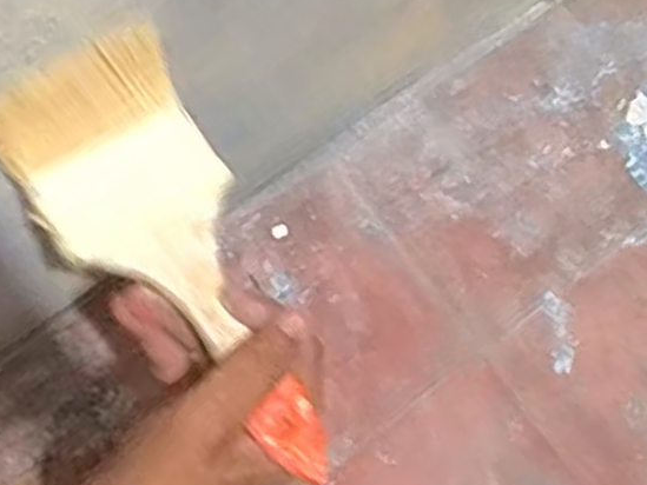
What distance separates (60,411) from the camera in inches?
21.33

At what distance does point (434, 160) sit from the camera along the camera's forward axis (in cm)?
58.5

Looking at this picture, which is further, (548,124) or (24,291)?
(548,124)

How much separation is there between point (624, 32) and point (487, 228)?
0.179m

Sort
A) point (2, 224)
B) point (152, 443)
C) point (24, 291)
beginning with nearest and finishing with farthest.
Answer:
1. point (152, 443)
2. point (2, 224)
3. point (24, 291)

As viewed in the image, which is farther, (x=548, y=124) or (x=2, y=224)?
(x=548, y=124)

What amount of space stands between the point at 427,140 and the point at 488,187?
50mm

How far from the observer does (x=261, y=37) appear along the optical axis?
1.448 ft

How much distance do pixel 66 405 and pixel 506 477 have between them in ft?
0.833

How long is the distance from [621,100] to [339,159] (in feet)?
0.633

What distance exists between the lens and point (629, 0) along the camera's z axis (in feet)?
2.052

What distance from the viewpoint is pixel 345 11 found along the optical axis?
46.7cm

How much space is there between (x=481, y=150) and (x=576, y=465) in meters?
0.202

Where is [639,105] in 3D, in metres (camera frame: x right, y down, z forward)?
(0.210, -0.091, 0.596)

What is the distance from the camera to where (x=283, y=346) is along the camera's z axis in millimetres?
360

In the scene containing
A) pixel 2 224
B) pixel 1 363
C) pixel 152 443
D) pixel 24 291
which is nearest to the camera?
pixel 152 443

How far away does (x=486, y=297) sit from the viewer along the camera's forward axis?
0.556 meters

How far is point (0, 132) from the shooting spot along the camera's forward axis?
0.366m

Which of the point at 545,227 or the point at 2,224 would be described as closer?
the point at 2,224

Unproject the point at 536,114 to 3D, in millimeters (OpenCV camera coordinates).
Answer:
(140, -84, 595)

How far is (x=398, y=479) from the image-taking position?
523 mm

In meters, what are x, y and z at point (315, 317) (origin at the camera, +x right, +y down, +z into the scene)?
(-0.005, 0.045, 0.557)
